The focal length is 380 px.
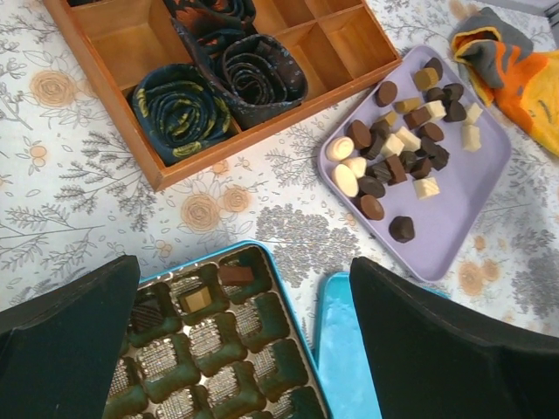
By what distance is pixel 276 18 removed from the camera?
1.539 ft

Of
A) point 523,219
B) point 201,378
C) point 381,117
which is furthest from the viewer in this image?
point 523,219

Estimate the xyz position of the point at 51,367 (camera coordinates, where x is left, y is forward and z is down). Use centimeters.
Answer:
(5.1, 7.9, 3.6)

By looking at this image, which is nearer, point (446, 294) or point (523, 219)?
point (446, 294)

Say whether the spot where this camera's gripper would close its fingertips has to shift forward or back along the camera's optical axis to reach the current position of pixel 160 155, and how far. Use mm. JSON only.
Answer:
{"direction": "forward", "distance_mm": 166}

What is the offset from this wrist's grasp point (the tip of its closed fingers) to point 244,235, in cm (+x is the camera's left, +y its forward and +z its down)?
(2.2, 23.6, 0.6)

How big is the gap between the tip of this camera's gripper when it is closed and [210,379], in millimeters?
207

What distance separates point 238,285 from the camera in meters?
0.346

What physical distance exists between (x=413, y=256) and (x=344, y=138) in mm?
167

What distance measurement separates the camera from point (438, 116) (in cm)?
53.7

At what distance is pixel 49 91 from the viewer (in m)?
0.334

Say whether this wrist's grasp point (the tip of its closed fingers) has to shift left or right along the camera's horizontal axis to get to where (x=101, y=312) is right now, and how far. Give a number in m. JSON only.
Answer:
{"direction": "left", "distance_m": 0.039}

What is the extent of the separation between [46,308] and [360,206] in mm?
380

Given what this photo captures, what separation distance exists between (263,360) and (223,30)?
0.990 ft

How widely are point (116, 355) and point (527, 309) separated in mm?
582

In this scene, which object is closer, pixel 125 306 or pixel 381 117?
pixel 125 306

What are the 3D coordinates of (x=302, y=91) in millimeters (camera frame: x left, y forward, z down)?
(-23, 380, -119)

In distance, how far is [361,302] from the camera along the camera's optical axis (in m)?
0.135

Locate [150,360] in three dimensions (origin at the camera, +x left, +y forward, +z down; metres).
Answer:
(0.107, 0.302, 0.126)

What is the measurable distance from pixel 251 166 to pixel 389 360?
0.318m

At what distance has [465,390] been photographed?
73mm

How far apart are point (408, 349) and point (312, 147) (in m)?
0.368

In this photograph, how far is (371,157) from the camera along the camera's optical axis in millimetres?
464

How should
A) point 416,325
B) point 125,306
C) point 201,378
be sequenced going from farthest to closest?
point 201,378
point 125,306
point 416,325

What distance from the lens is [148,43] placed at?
0.386 m

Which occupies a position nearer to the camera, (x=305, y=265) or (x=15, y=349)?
(x=15, y=349)

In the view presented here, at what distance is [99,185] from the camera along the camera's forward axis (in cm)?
33.4
